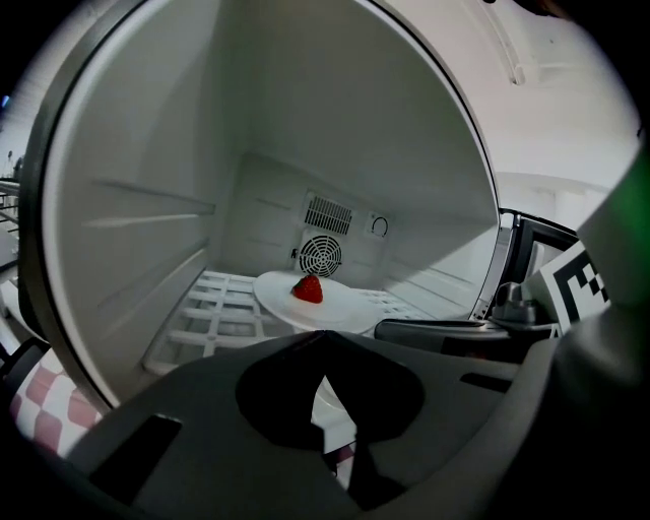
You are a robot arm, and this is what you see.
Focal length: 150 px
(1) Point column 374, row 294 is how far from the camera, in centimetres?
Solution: Roughly 30.2 cm.
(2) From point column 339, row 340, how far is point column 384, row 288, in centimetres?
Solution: Roughly 28.0 cm.
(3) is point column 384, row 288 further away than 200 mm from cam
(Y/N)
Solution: Y.
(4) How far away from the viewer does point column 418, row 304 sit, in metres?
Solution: Roughly 0.260 m.
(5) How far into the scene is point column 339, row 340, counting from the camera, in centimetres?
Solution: Roughly 8.7 cm.
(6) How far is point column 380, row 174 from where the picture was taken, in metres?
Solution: Roughly 0.172 m.
